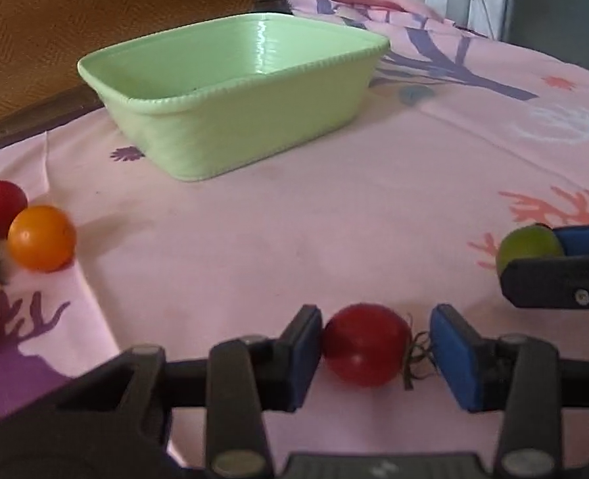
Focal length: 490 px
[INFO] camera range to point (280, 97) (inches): 9.6
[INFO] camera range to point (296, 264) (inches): 8.1
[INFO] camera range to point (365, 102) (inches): 13.1
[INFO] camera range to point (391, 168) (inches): 10.3
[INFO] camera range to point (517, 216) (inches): 8.7
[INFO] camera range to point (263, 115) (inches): 9.8
